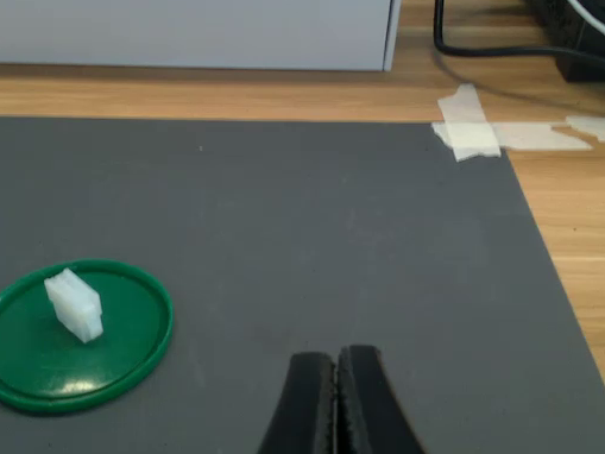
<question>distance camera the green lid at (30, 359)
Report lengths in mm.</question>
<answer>322 millimetres from the camera.</answer>
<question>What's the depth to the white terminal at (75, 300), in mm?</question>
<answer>Around 321 millimetres.</answer>
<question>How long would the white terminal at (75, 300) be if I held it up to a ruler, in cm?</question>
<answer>Around 3.3 centimetres long.</answer>
